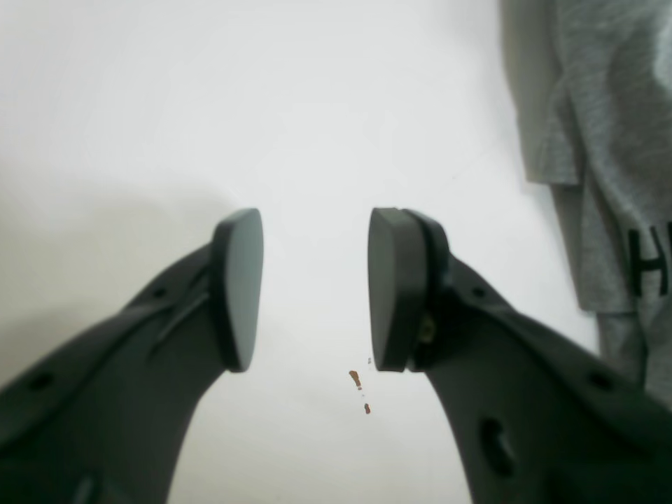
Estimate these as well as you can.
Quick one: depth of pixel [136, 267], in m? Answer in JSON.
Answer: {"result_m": 0.192}
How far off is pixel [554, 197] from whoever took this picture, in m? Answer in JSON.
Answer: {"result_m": 0.205}
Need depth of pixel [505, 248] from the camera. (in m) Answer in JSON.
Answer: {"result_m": 0.200}
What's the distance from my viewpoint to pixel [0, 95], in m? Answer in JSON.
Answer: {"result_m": 0.194}
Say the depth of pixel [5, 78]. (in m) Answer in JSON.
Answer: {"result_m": 0.194}
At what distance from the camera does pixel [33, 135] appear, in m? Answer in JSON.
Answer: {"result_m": 0.193}
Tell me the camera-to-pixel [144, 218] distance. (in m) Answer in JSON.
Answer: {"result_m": 0.194}
